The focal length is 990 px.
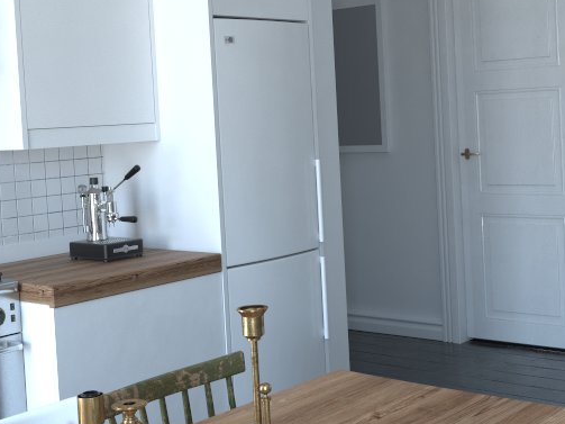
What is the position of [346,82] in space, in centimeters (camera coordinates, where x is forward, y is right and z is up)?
(624, 41, 82)

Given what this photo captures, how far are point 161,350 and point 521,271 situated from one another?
8.67 feet

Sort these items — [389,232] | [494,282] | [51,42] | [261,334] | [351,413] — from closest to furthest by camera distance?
[261,334]
[351,413]
[51,42]
[494,282]
[389,232]

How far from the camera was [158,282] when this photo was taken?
3.70m

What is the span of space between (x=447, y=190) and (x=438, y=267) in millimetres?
480

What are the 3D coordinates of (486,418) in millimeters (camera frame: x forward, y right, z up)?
(2212, 457, -460)

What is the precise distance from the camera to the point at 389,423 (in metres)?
2.23

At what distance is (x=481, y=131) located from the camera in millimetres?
5718

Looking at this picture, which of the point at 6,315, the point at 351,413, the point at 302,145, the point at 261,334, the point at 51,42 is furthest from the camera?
the point at 302,145

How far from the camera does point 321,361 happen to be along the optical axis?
4409 mm

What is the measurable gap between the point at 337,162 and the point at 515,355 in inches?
68.7

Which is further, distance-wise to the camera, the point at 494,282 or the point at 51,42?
the point at 494,282

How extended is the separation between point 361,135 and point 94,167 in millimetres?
2304

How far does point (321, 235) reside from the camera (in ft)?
14.2

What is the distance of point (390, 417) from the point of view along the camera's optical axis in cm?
227

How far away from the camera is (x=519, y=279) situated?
223 inches

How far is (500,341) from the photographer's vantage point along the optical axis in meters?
5.99

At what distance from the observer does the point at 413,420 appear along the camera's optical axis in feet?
7.35

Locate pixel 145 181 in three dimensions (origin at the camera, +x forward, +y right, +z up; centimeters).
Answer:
(420, -57, 13)

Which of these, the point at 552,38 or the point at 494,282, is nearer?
the point at 552,38

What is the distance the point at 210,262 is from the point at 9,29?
1143 mm

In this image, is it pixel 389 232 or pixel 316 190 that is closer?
pixel 316 190

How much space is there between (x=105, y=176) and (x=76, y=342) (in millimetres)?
1108
